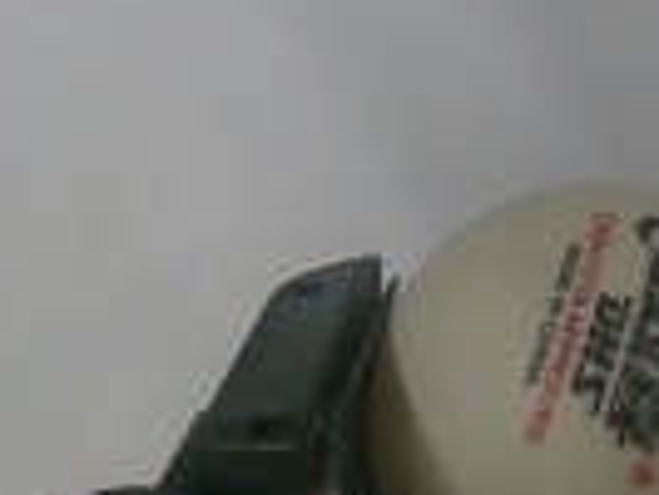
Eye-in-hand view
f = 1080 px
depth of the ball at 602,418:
72 mm
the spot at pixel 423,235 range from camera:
249 mm
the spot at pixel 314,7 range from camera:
261 mm
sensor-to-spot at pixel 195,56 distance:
260 mm
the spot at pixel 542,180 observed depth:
249 mm
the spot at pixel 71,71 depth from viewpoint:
261 mm
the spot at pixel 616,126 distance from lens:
250 mm
